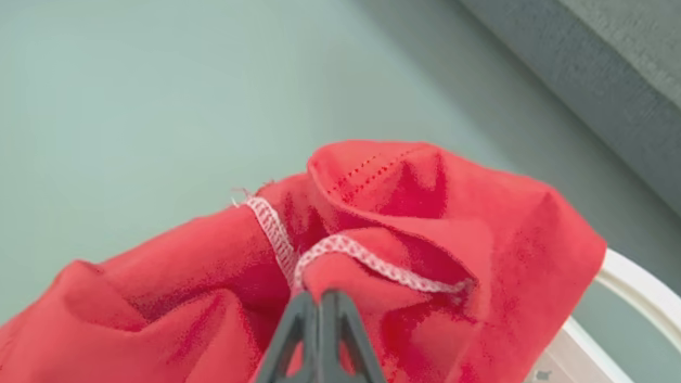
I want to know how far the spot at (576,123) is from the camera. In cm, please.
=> 43.4 cm.
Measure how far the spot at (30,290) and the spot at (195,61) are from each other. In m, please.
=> 0.196 m.
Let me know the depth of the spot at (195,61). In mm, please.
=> 391 mm.
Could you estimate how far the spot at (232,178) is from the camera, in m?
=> 0.348 m.
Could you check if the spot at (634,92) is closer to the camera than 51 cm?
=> Yes.
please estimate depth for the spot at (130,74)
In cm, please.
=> 37.3 cm.
